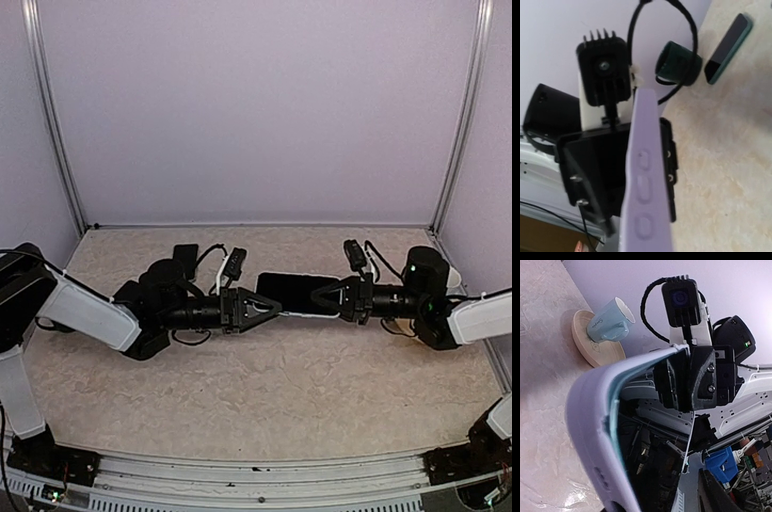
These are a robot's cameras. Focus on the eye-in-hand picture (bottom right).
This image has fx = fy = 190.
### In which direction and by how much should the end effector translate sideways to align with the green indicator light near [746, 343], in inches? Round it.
From here, 5 in right.

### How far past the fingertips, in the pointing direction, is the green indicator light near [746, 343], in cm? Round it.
The green indicator light near [746, 343]: 20 cm.

